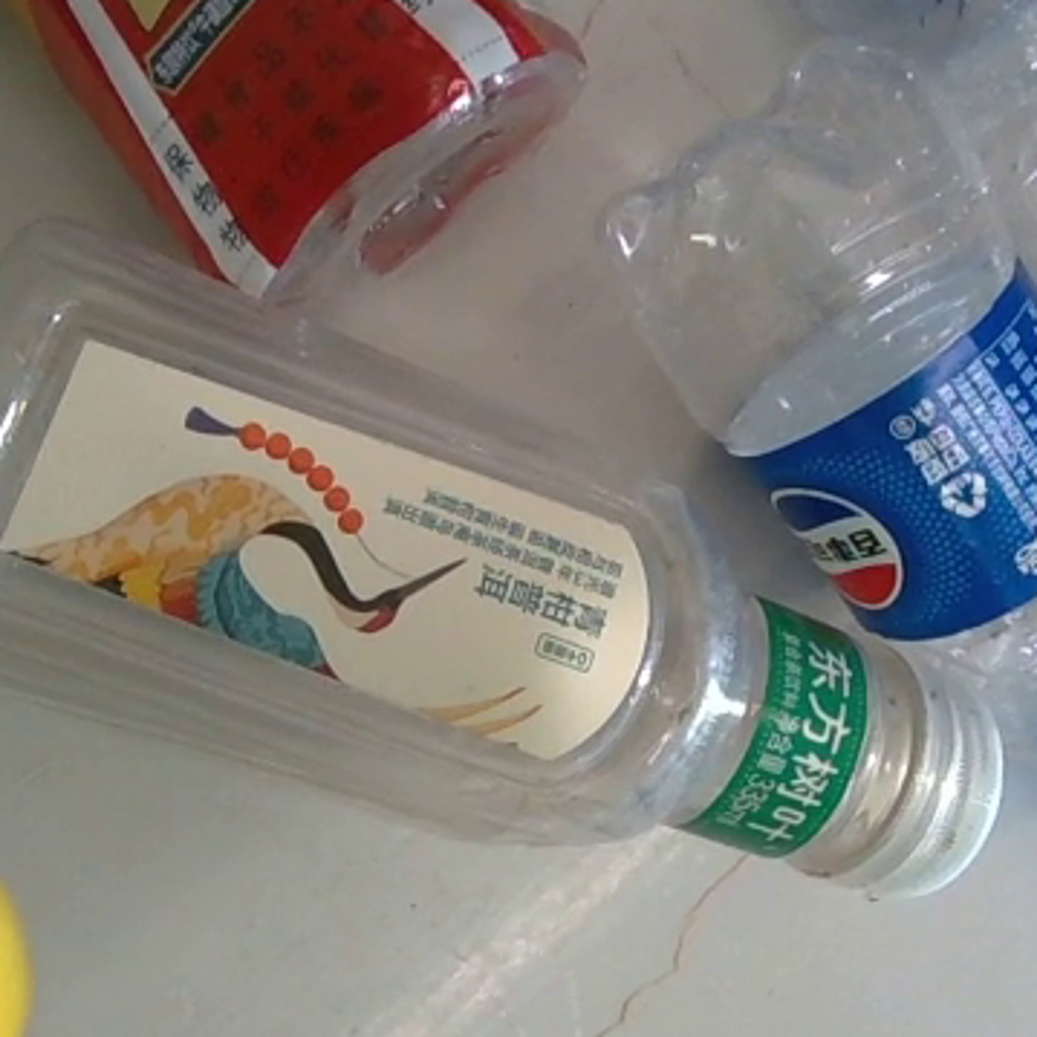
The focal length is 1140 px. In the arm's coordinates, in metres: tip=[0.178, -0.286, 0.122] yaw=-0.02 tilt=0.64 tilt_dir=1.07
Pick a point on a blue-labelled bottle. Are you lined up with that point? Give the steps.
Blue-labelled bottle: pixel (943, 469)
Going straight down, the gripper lands at: (444, 828)
Offset right in the picture ~ 0.075 m
Offset up in the picture ~ 0.049 m
Picture right, in the arm's axes = (cos(yaw), sin(yaw)) = (cos(-0.02), sin(-0.02)) = (1.000, -0.020)
Picture up, in the arm's axes = (-sin(yaw), cos(yaw)) = (0.020, 1.000)
Move = offset right * picture right + offset up * picture up = 0.075 * (1.000, -0.020) + 0.049 * (0.020, 1.000) = (0.076, 0.048) m
Goal = tip + move = (0.178, -0.286) + (0.076, 0.048) = (0.254, -0.238) m
Length of the move = sqrt(0.076**2 + 0.048**2) = 0.090 m
Lined up (within 0.02 m)? 0.090 >= 0.02, so no
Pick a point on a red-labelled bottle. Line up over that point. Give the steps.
Red-labelled bottle: pixel (220, 21)
Going straight down, the gripper lands at: (444, 828)
Offset right in the picture ~ -0.030 m
Offset up in the picture ~ 0.100 m
Picture right, in the arm's axes = (cos(yaw), sin(yaw)) = (cos(-0.02), sin(-0.02)) = (1.000, -0.020)
Picture up, in the arm's axes = (-sin(yaw), cos(yaw)) = (0.020, 1.000)
Move = offset right * picture right + offset up * picture up = -0.030 * (1.000, -0.020) + 0.100 * (0.020, 1.000) = (-0.028, 0.101) m
Goal = tip + move = (0.178, -0.286) + (-0.028, 0.101) = (0.150, -0.185) m
Length of the move = sqrt((-0.028)**2 + 0.101**2) = 0.105 m
Lined up before moving (within 0.02 m)? 0.105 >= 0.02, so no
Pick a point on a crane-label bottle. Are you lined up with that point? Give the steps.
Crane-label bottle: pixel (336, 570)
Going straight down, the gripper lands at: (444, 828)
Offset right in the picture ~ -0.016 m
Offset up in the picture ~ 0.032 m
Picture right, in the arm's axes = (cos(yaw), sin(yaw)) = (cos(-0.02), sin(-0.02)) = (1.000, -0.020)
Picture up, in the arm's axes = (-sin(yaw), cos(yaw)) = (0.020, 1.000)
Move = offset right * picture right + offset up * picture up = -0.016 * (1.000, -0.020) + 0.032 * (0.020, 1.000) = (-0.015, 0.032) m
Goal = tip + move = (0.178, -0.286) + (-0.015, 0.032) = (0.163, -0.254) m
Length of the move = sqrt((-0.015)**2 + 0.032**2) = 0.035 m
Lined up (within 0.02 m)? 0.035 >= 0.02, so no
